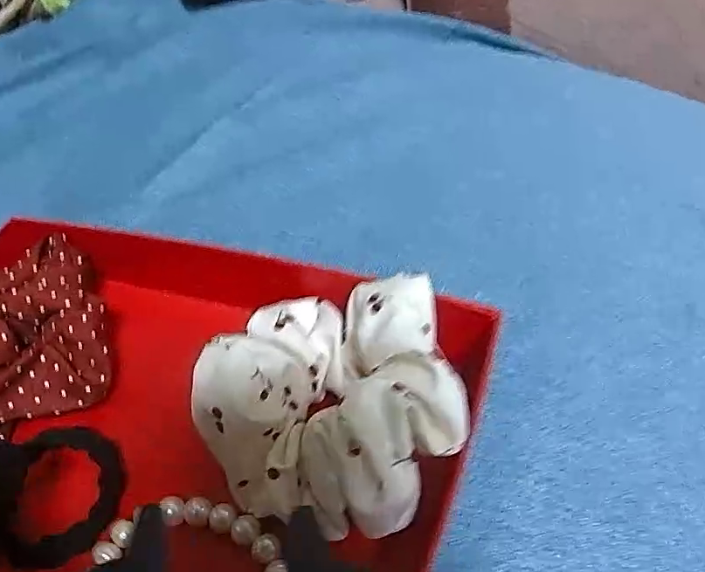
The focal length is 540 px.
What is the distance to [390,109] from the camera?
330mm

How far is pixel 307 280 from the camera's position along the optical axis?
19.3cm

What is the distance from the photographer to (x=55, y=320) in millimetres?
186

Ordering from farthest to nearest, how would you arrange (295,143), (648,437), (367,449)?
(295,143) → (648,437) → (367,449)

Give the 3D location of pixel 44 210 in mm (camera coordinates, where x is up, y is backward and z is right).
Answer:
(52, -284, -180)

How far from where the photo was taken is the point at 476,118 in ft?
1.05

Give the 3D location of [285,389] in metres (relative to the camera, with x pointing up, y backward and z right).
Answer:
(-0.030, -0.154, -0.019)

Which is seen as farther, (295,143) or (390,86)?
(390,86)

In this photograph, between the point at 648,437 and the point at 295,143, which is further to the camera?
the point at 295,143

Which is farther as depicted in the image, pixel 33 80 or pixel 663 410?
pixel 33 80

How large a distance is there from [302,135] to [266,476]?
0.722 feet

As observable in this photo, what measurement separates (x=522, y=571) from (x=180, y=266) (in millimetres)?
171

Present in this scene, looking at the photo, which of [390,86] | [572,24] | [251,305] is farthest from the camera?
[572,24]

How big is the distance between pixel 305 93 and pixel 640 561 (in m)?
0.32

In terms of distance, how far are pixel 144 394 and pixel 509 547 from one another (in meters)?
0.14

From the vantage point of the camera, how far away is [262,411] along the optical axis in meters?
0.15

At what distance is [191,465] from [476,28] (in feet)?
1.37

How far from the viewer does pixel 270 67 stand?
38.5 cm

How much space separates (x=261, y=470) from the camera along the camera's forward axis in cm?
14.8

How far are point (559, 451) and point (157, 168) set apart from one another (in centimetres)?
25.8

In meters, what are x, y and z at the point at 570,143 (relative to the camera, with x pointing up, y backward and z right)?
(0.089, -0.303, 0.136)

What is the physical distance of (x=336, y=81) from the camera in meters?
0.36

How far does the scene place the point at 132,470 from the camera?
16.6 centimetres
